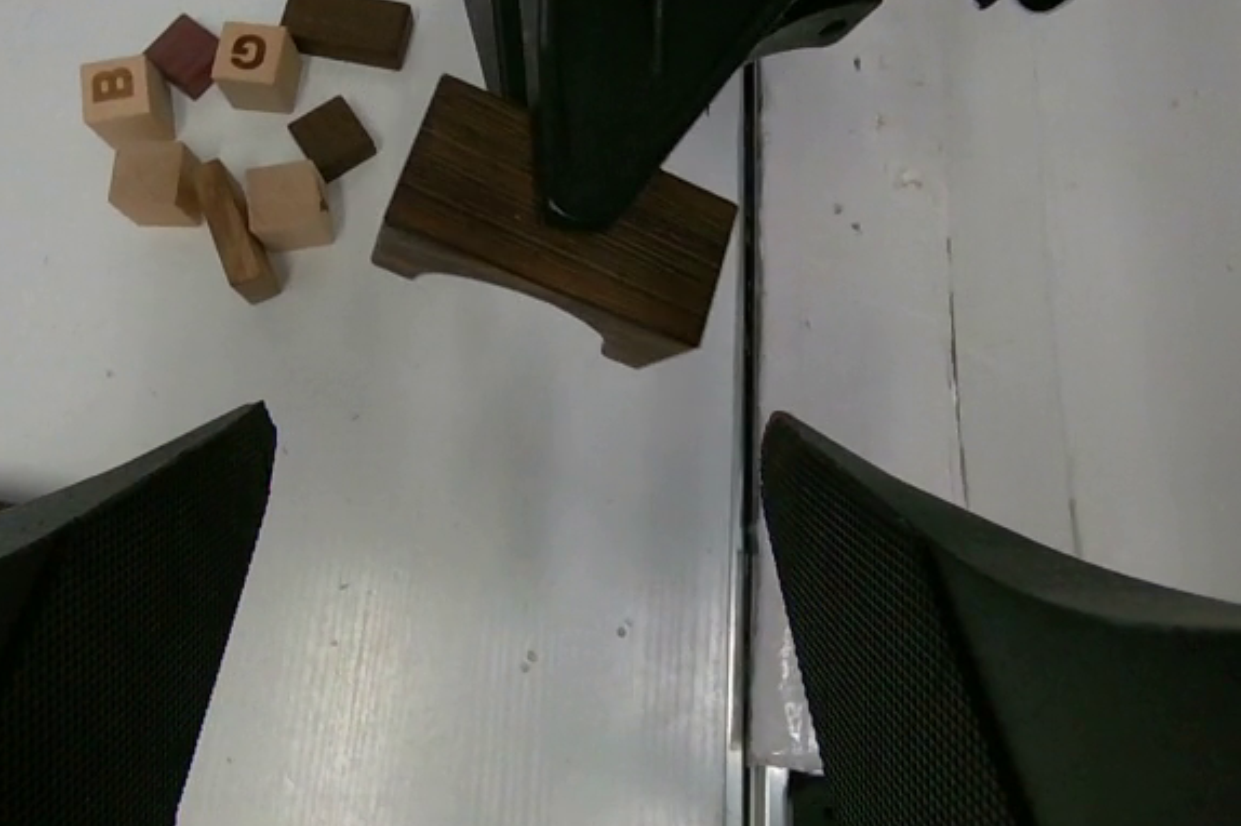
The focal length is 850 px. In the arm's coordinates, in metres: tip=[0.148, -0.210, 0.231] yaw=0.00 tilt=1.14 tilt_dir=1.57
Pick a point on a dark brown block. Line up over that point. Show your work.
Dark brown block: pixel (638, 282)
Where the gripper would land: (533, 500)
Error right in the image ~ 0.022 m
Error up in the image ~ 0.025 m
Image right, in the arm's axes = (cos(yaw), sin(yaw)) = (cos(0.00), sin(0.00)) = (1.000, 0.000)
Image up, in the arm's axes = (-sin(yaw), cos(yaw)) = (0.000, 1.000)
Move = error right * image right + error up * image up = 0.022 * (1.000, 0.000) + 0.025 * (0.000, 1.000) = (0.022, 0.025) m
New position = tip + move = (0.148, -0.210) + (0.022, 0.025) = (0.170, -0.185) m
Length of the move = sqrt(0.022**2 + 0.025**2) = 0.033 m
Lined up already (within 0.02 m)? 0.033 >= 0.02, so no
